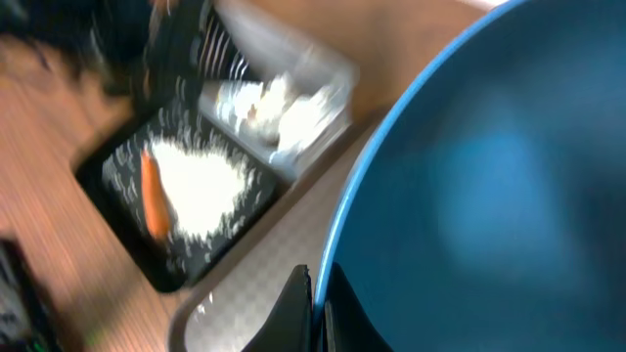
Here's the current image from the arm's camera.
lens-to-point at column 495, row 75 distance (m) ... 0.106
measured distance the point at column 160, row 20 to the point at column 102, row 70 (m) ... 0.044
the point at column 160, row 20 camera distance (m) ... 0.173
the point at column 537, row 276 depth value (m) ... 0.124
camera depth of the point at column 306, row 43 (m) ... 0.510
line length the point at column 537, row 276 to the point at column 495, row 75 (m) ... 0.080
the point at column 306, row 43 / the point at column 448, row 106 distance (m) ... 0.449
